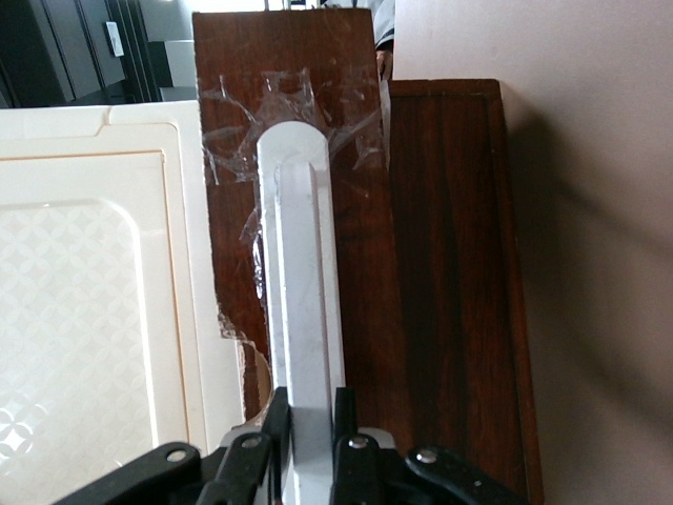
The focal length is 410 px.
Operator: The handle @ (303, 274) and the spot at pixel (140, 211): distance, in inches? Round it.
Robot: 7
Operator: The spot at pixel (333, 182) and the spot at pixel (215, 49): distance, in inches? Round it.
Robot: 3
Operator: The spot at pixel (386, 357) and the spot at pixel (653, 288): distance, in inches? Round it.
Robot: 5
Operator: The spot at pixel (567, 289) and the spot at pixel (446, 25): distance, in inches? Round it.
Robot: 11
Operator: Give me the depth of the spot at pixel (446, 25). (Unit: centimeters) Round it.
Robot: 39
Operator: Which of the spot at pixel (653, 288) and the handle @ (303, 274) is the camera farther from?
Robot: spot at pixel (653, 288)
